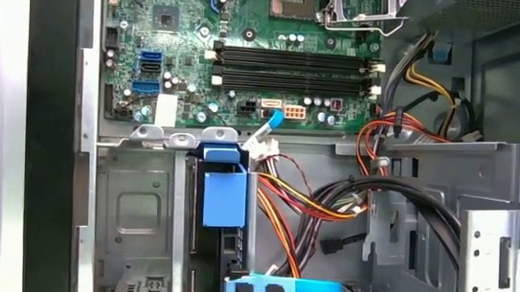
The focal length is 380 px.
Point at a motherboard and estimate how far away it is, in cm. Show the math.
Pixel: (221, 4)
Endpoints: (106, 17), (367, 25)
Apparent span = sqrt((367 - 106)^2 + (25 - 17)^2) = 261 px
True span: about 22.5 cm
Distance = focal length * true span / apparent span = 380 * 22.5 / 261 = 32.8 cm
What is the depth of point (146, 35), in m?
0.311
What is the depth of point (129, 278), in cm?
31.9
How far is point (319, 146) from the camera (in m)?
0.350
